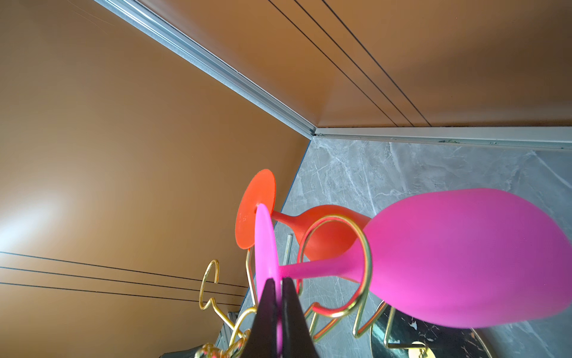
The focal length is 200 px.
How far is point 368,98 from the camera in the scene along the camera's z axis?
1.407 feet

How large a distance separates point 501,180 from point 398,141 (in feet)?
0.592

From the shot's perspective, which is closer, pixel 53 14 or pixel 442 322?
pixel 442 322

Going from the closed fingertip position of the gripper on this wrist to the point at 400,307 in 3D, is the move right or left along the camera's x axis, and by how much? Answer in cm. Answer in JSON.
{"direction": "right", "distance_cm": 7.2}

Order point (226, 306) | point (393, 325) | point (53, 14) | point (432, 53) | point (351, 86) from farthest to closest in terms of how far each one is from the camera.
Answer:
point (226, 306) > point (53, 14) > point (351, 86) > point (393, 325) > point (432, 53)

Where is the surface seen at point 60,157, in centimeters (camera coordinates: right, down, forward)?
(-53.9, -3.7, 49.2)

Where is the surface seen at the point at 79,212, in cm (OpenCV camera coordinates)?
(-52.6, 9.7, 52.7)

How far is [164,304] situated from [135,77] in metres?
0.659

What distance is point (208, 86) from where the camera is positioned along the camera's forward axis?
0.609 metres

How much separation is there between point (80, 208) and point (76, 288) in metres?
0.216

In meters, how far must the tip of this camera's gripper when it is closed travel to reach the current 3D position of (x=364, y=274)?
0.056

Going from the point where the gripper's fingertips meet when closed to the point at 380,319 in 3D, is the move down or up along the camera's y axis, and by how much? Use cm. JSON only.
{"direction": "down", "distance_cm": 17.5}

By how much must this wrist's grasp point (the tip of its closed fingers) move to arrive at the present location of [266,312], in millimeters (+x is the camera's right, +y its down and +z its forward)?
(-3, -4, -23)

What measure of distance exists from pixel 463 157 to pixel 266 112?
53.7 cm

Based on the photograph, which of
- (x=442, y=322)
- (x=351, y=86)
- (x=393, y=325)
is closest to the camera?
(x=442, y=322)

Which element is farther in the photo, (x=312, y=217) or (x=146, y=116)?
(x=146, y=116)

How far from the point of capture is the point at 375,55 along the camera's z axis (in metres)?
0.312

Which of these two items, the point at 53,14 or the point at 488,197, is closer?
the point at 488,197

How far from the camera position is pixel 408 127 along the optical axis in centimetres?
45.4

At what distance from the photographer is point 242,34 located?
1.373 feet

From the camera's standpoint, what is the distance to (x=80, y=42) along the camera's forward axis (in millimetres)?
473

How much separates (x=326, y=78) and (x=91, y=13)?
0.571 meters

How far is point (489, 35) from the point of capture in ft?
0.699

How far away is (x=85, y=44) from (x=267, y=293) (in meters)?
0.691

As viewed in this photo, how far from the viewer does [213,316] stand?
0.749 metres

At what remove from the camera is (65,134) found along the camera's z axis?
48.9 centimetres

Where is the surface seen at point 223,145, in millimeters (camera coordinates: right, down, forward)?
(-182, -85, 657)
